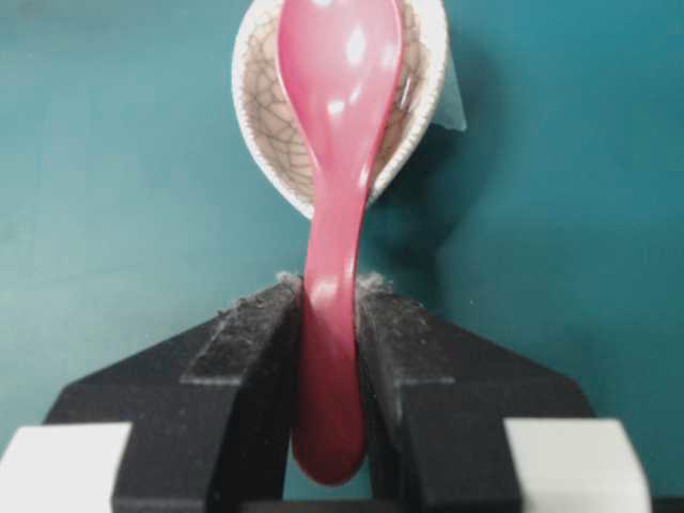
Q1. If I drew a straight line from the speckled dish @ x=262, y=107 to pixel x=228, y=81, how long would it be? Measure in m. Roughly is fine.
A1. 0.04

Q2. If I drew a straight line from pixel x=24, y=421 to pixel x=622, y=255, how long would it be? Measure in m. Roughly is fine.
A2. 0.17

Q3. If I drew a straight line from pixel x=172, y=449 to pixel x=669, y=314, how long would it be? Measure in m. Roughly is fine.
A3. 0.14

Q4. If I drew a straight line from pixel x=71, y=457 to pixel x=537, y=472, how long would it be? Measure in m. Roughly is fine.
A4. 0.05

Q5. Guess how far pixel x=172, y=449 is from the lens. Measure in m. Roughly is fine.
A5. 0.07

